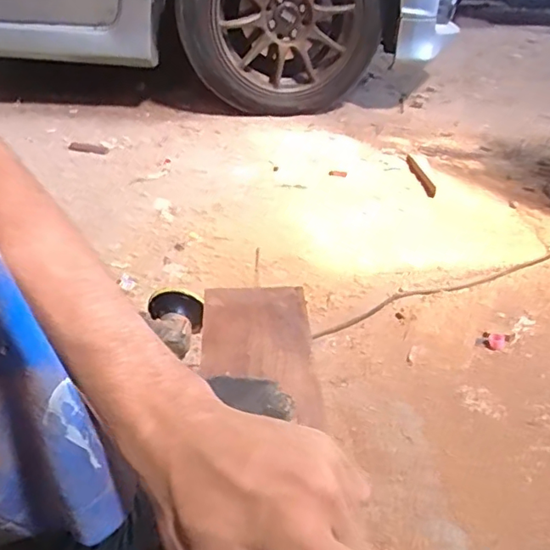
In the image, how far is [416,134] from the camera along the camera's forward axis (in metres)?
1.855

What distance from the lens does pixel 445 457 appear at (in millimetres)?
686

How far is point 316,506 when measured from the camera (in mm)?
230

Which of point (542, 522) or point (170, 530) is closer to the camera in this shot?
point (170, 530)

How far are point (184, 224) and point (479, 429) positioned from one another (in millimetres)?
759

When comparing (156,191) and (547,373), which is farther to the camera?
(156,191)

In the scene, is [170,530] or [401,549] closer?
[170,530]

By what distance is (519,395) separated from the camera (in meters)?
0.775

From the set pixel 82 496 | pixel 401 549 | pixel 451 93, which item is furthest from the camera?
pixel 451 93

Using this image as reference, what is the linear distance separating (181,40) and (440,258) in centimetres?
121.3

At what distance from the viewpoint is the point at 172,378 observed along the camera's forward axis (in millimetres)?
282

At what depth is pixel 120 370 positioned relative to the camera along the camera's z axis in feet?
0.900

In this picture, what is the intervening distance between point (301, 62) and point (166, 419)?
74.47 inches

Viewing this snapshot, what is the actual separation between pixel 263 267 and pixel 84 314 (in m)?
0.799

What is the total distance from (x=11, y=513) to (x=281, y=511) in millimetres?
174

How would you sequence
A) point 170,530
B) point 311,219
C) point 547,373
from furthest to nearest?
point 311,219 > point 547,373 > point 170,530

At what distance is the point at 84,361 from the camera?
0.273m

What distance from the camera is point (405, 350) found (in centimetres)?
85.4

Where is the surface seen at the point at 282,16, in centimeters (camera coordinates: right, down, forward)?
(2.5, -85.9, 181.6)

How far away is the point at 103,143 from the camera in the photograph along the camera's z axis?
1632mm

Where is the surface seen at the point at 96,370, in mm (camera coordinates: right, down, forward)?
(-88, 47, 273)

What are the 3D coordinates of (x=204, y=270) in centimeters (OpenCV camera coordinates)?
(-13.5, -0.9, 106.6)

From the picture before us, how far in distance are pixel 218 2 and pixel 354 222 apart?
0.944m
